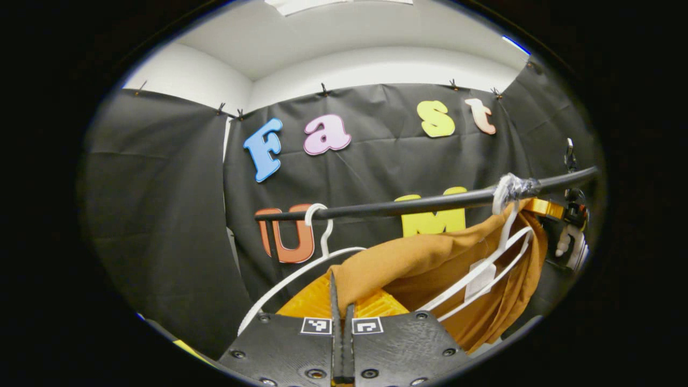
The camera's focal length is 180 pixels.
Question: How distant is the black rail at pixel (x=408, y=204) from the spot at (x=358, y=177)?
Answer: 50.7 cm

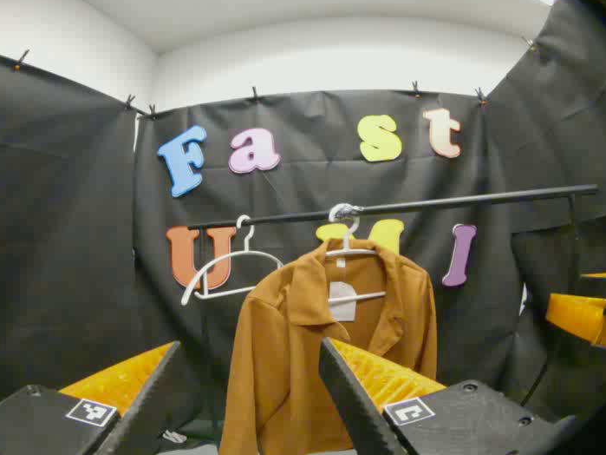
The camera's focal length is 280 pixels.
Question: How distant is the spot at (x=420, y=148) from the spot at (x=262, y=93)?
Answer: 73.1 cm

